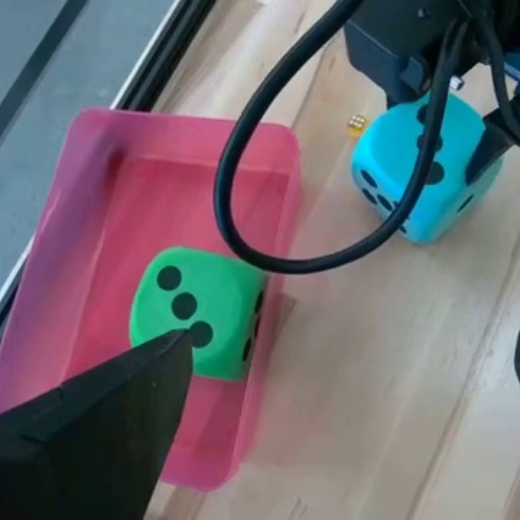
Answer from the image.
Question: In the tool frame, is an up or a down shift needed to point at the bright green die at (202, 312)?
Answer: down

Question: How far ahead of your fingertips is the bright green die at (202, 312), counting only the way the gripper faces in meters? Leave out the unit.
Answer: 0.174

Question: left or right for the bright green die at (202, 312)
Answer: left

